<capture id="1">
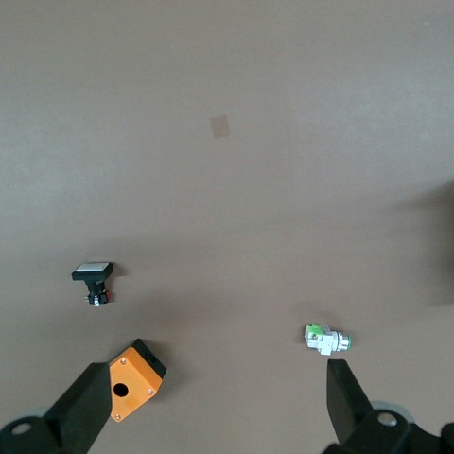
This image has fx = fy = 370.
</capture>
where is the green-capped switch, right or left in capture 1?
right
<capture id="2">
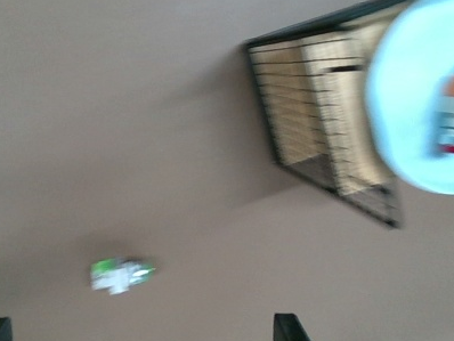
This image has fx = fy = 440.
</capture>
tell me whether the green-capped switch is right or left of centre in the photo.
left
